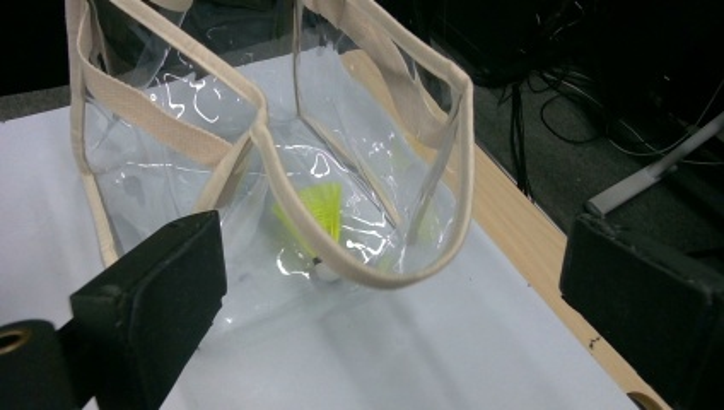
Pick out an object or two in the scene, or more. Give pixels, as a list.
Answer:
- shuttlecock (316, 212)

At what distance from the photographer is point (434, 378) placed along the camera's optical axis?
298 millimetres

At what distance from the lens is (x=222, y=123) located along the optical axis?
15.72 inches

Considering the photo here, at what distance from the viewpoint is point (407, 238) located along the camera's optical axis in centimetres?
36.3

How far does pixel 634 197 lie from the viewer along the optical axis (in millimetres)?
1316

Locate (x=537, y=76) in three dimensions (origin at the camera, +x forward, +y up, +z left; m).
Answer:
(1.637, 0.575, -0.784)

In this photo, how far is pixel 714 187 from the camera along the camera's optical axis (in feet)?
4.594

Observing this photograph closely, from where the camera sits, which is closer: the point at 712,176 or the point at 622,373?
the point at 622,373

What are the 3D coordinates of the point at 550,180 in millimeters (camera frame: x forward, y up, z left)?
(1317, 90, -679)

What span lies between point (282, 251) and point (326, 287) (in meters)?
0.053

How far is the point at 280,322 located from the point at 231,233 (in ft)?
0.312

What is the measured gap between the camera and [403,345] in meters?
0.309

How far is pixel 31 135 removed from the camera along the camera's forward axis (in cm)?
36.3

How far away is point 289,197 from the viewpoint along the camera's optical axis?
5.58 inches

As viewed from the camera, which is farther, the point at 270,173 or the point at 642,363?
the point at 270,173

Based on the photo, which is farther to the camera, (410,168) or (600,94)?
(600,94)

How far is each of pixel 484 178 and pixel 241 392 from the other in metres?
0.344

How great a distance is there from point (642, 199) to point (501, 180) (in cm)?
120.6
